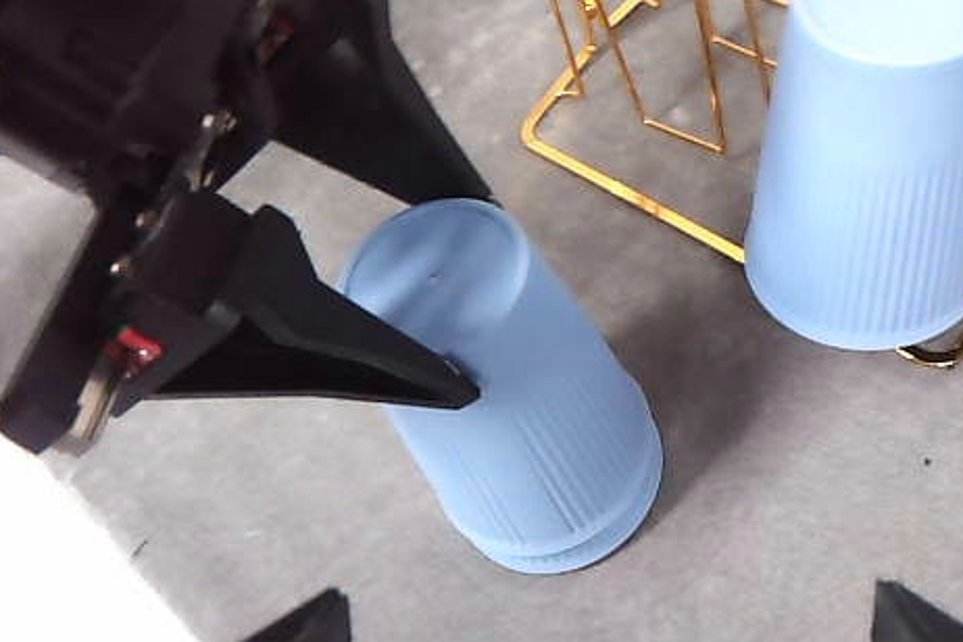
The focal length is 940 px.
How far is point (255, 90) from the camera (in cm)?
21.3
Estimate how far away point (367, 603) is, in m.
0.356
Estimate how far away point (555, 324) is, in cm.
26.2
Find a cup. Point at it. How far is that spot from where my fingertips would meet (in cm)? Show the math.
Where the fingertips would meet: pixel (618, 616), depth ≈ 12.3 cm
Cup: pixel (545, 472), depth ≈ 29.3 cm
Ahead = object depth - fingertip depth = 29.3 - 12.3 = 17.0 cm
Right of the fingertips ≈ -2.1 cm
Down from the fingertips ≈ -0.4 cm
Total distance = √(ahead² + right² + down²) = √(17.0² + (-2.1)² + (-0.4)²) = 17.1 cm
